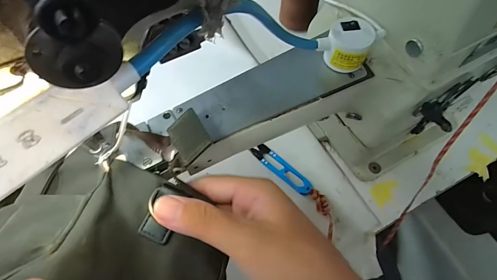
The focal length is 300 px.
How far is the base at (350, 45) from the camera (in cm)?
25.8
